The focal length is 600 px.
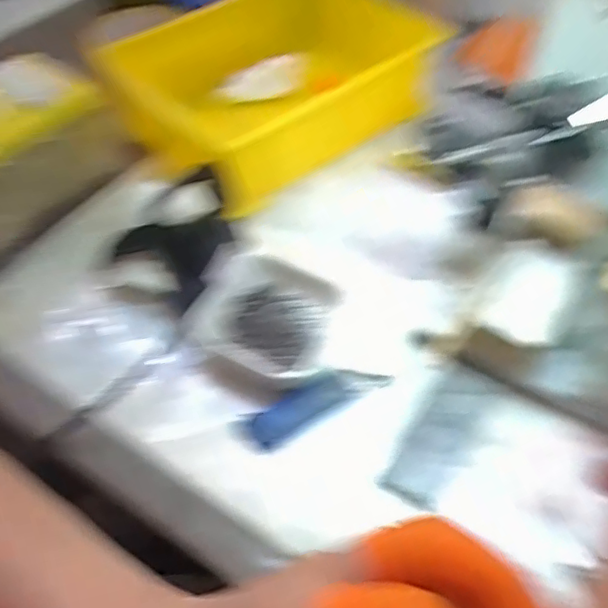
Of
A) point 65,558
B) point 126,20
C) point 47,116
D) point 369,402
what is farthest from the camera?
point 126,20

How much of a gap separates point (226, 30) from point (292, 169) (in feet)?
0.56

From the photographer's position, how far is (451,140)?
12.85 inches

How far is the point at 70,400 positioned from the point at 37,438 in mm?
29

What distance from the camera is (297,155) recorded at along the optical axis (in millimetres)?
482

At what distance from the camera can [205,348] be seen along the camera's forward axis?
37.4cm

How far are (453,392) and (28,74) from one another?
1.291 feet

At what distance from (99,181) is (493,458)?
39.1 centimetres

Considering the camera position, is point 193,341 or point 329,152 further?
point 329,152

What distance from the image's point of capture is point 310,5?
64.7cm

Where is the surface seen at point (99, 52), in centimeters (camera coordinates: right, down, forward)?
(-16.9, -20.8, 49.7)

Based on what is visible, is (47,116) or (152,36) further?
(152,36)

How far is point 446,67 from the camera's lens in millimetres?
596

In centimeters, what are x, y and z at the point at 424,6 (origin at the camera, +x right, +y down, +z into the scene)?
(13.6, -33.5, 67.7)

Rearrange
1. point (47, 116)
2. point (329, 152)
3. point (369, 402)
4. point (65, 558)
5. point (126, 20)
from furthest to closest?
point (126, 20) → point (329, 152) → point (47, 116) → point (369, 402) → point (65, 558)

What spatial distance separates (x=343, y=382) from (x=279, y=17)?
1.414ft

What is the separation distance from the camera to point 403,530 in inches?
6.31

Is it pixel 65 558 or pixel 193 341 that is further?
pixel 193 341

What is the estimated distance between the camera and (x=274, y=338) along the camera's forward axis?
39.5 cm

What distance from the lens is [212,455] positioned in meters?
0.36

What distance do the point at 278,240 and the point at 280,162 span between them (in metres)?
0.06

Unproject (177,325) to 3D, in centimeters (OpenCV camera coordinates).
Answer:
(-8.2, 1.4, 38.9)

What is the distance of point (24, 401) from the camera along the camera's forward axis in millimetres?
369
